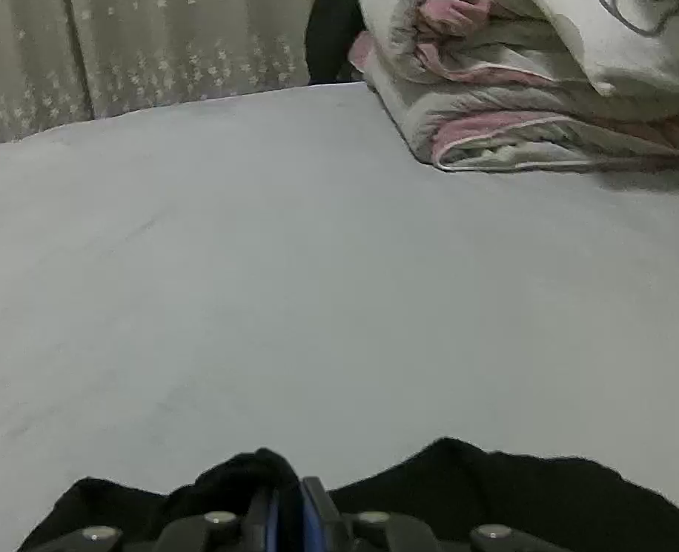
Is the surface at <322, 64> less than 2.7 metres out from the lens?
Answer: Yes
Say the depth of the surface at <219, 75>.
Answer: Approx. 2.041 metres
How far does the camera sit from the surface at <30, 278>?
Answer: Approx. 0.472 metres
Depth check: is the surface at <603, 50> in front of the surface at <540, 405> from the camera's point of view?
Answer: No
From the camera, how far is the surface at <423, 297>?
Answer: Approx. 0.413 metres
